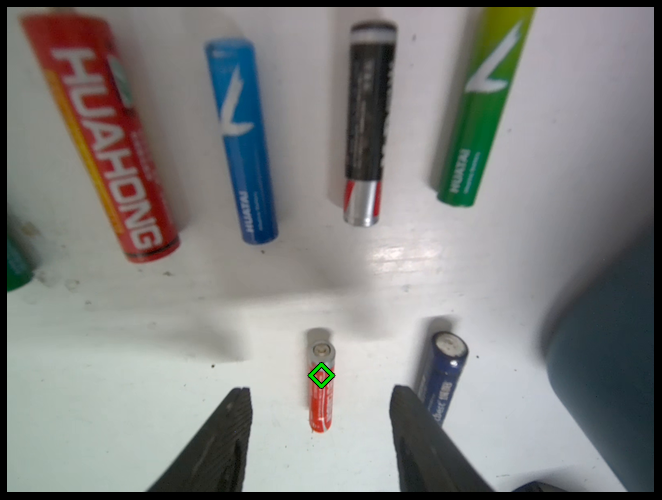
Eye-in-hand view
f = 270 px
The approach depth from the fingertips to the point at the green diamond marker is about 9mm.
